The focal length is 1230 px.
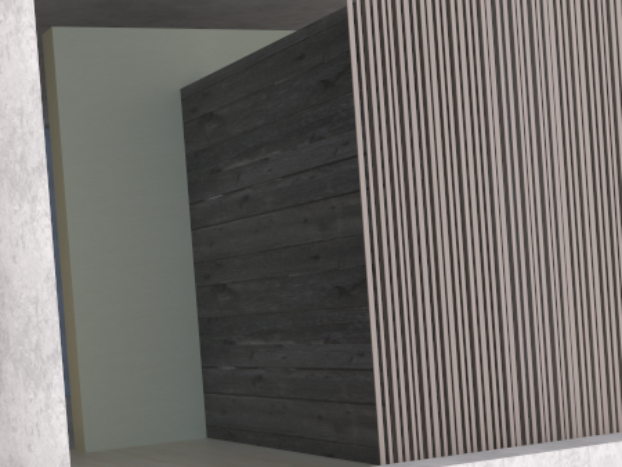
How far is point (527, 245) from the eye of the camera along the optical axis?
4.27m

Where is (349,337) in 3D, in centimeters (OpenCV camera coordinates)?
(18, 50, 595)

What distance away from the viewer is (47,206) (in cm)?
322

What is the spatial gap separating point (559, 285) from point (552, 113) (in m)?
0.58

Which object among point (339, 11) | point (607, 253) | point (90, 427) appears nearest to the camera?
point (607, 253)

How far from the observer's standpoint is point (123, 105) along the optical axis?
737 centimetres

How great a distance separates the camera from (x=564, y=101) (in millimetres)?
4380

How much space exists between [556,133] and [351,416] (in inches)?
82.5

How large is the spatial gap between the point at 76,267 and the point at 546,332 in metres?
3.60

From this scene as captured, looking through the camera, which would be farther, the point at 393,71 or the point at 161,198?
the point at 161,198

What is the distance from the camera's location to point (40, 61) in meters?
9.30

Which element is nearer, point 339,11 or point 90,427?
point 339,11

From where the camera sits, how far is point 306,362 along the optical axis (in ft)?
20.8

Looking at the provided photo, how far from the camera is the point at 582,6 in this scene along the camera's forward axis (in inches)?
176

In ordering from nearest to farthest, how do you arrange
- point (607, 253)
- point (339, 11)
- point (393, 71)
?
1. point (393, 71)
2. point (607, 253)
3. point (339, 11)

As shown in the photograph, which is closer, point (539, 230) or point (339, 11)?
point (539, 230)

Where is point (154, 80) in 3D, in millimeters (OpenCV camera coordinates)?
(-953, -926, 7485)

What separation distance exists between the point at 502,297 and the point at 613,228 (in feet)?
1.74

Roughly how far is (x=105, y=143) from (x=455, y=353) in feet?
12.3

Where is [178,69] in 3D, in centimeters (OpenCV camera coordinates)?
(-81, -100, 757)

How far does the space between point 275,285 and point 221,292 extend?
68cm

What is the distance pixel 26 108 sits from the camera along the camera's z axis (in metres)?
3.22

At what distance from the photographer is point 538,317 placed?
14.0 feet
